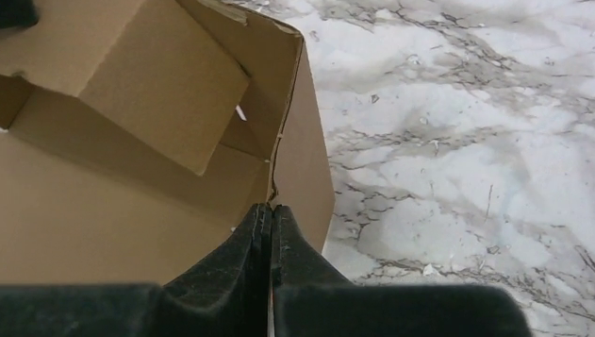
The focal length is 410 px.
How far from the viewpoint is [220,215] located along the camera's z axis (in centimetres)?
31.6

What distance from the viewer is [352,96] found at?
1.073ft

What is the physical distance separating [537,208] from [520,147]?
0.044m

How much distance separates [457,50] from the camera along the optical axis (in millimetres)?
321

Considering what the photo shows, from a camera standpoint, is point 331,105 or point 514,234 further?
point 331,105

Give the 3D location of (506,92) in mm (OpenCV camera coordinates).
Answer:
(155, -56, 304)

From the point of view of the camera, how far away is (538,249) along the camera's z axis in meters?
0.270

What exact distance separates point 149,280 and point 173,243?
1.31 inches

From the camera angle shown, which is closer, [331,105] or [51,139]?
[331,105]

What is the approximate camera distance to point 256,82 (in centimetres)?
20.2

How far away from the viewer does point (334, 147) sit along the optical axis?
0.318m

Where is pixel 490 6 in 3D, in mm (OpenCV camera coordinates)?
(155, -130, 327)

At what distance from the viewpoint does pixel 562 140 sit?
0.287 metres

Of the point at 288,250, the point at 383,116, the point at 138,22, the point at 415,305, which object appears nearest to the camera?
the point at 415,305

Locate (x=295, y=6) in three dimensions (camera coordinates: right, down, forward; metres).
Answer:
(-0.002, -0.145, 0.363)

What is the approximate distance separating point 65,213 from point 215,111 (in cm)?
23.0

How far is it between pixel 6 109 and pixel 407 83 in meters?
0.352

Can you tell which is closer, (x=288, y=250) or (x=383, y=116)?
(x=288, y=250)

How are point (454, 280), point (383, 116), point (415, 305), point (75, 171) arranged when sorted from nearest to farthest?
point (415, 305)
point (454, 280)
point (383, 116)
point (75, 171)

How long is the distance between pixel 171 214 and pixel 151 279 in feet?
0.169

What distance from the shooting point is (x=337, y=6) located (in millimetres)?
355

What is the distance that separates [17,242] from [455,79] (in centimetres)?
38.3

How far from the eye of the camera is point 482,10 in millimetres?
328
